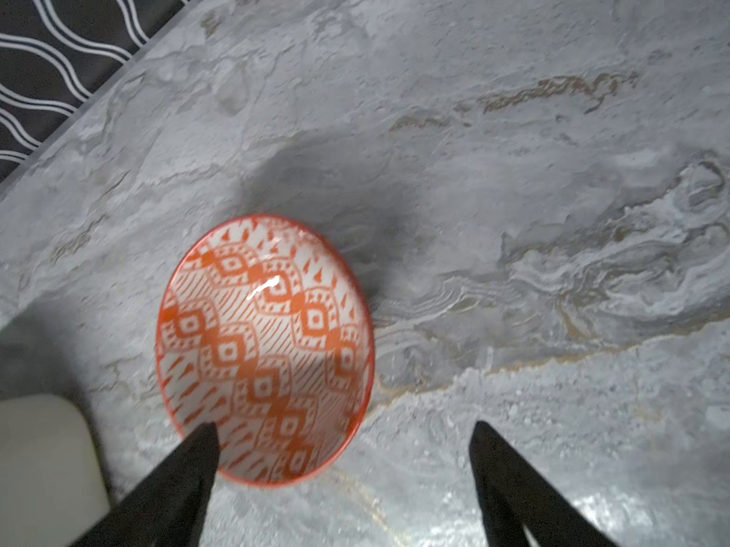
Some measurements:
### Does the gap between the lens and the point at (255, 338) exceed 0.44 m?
nope

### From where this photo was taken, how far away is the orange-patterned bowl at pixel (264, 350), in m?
0.187 m or so.

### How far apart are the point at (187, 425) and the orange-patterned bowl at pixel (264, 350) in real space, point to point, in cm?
About 5.3 cm.

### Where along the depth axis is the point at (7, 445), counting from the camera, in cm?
It's about 18.2 cm away.

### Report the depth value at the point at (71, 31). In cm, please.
The depth is 23.8 cm.

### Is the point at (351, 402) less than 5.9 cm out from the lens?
nope

